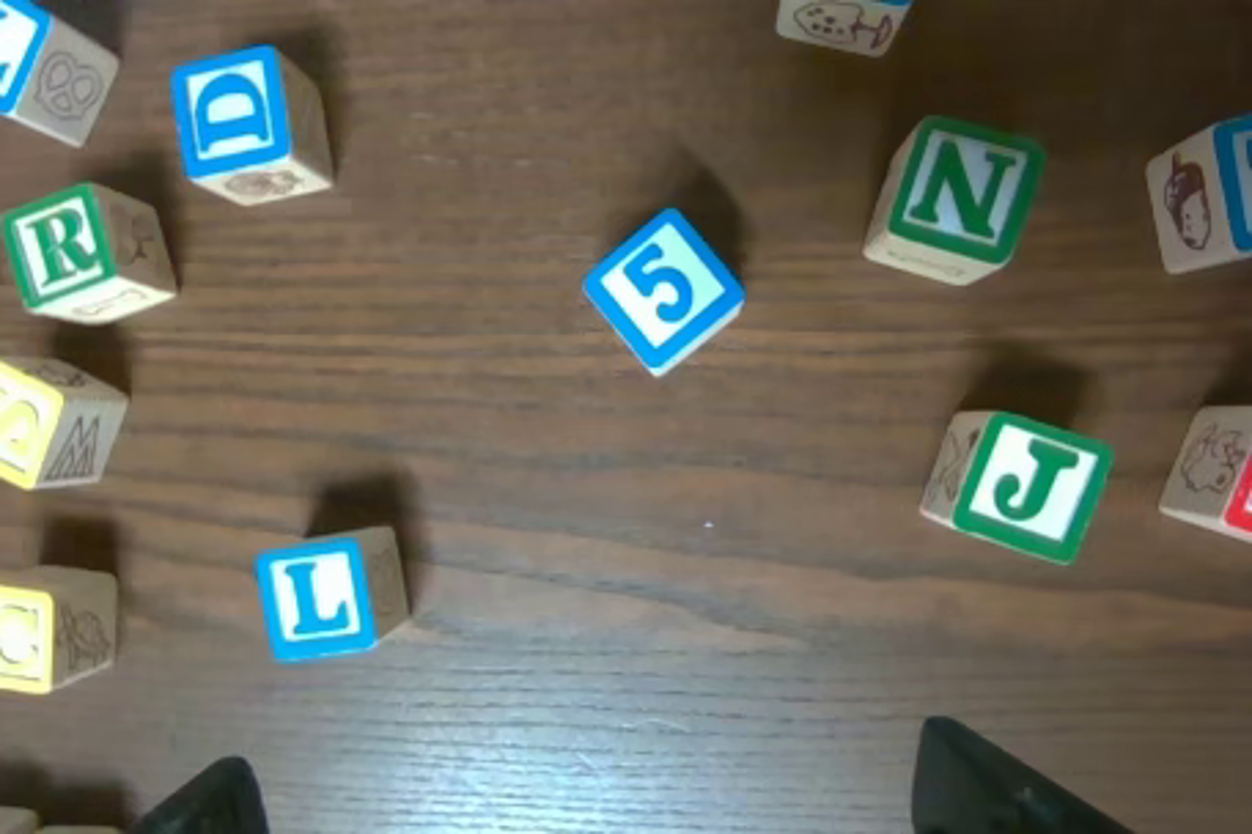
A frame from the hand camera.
Operator: The blue-framed cube at 665,292 — how wide is it in reality?
Robot: 2.9 centimeters.
Operator: I want to know how far the green-edged cube at 86,245 is from the camera.
Robot: 24.1 centimeters.
Operator: need distance the blue-framed cube at 665,292 to the yellow cube at 37,615
Robot: 19.8 centimeters.
Operator: I'd like to know the width of the green-edged cube at 86,245.
Robot: 4.0 centimeters.
